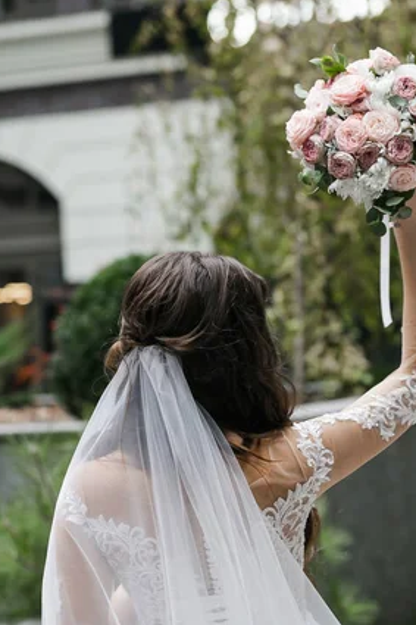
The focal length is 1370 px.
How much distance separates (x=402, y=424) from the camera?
286 centimetres

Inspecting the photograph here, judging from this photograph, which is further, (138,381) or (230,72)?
(230,72)

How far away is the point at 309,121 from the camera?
2.89 m

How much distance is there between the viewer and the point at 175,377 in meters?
2.67

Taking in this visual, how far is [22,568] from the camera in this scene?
591cm

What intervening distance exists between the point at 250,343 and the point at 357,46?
623 cm

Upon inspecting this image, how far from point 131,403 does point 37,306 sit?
13.2 meters

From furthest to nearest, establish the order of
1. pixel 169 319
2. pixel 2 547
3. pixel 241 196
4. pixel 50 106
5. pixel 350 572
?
pixel 50 106
pixel 241 196
pixel 350 572
pixel 2 547
pixel 169 319

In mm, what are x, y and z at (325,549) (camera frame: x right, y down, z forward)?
(515, 1037, 5989)

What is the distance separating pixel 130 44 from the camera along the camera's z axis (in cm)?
1447

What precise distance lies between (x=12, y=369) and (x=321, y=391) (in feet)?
9.50

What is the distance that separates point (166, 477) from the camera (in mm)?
2652

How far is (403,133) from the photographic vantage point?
2.78m

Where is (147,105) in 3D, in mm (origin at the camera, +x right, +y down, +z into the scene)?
(-655, -2255, 15063)

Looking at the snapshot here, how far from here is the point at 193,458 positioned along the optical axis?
2667mm

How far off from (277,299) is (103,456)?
234 inches

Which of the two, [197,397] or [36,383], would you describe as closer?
[197,397]

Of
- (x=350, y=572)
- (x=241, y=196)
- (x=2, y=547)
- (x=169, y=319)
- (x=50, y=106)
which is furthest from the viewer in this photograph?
(x=50, y=106)

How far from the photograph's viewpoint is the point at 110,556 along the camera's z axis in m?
2.58

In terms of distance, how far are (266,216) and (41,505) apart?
3416 mm

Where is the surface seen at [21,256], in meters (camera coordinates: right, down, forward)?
(-2.20, -0.66, 16.28)

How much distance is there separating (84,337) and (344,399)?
6.02ft

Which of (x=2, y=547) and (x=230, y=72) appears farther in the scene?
(x=230, y=72)
